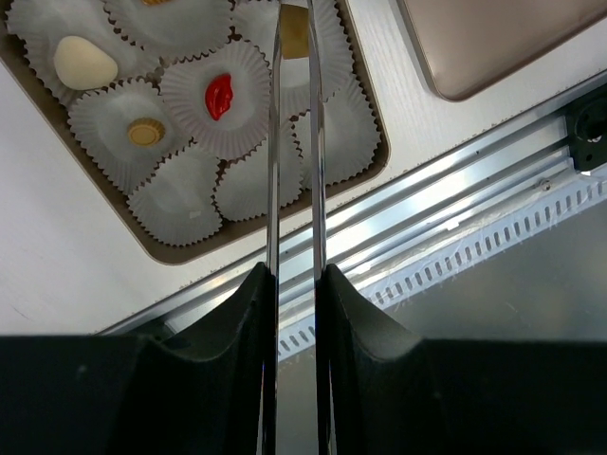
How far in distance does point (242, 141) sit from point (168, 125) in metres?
0.05

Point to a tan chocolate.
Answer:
[295, 28]

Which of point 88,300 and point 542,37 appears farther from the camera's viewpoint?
point 88,300

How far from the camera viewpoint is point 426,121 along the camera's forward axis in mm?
306

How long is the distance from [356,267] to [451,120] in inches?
6.15

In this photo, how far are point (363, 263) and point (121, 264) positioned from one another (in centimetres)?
21.9

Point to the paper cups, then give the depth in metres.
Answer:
(180, 199), 0.290 metres

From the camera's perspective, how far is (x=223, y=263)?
1.102 ft

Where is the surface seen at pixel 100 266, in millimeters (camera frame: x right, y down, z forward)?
(-175, 32, 317)

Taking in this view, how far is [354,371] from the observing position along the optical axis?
0.232 feet

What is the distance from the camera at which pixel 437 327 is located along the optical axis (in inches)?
16.31

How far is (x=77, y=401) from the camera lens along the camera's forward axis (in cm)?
3.1

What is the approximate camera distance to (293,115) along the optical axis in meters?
0.26

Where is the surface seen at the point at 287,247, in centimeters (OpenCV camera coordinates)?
(-1.5, 1.7, 34.0)

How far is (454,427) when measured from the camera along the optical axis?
34mm

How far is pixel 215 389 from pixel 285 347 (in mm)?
354

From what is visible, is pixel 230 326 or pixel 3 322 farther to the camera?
pixel 3 322

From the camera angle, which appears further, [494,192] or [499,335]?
[499,335]

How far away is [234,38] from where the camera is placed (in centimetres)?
23.5
